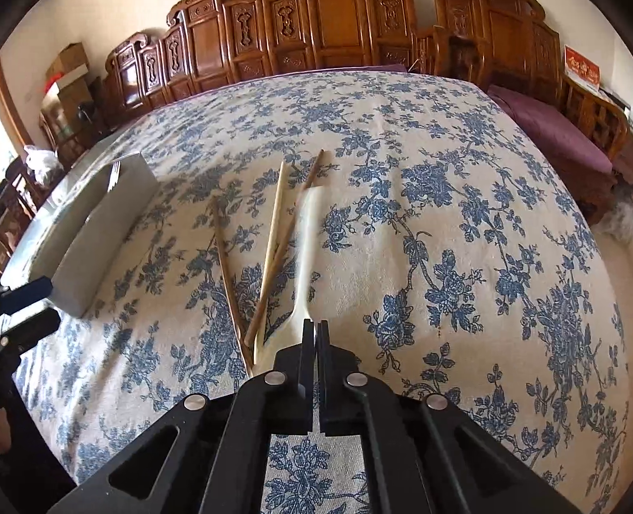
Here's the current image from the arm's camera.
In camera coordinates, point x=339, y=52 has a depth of 0.896 meters.
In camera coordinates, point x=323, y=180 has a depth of 0.226 meters.
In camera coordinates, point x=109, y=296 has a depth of 0.183 meters.
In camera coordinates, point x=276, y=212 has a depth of 0.205 meters.
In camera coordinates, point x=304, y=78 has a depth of 0.485 meters.
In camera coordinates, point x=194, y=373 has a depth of 0.135 meters.
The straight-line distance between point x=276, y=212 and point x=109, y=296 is 0.183 meters.
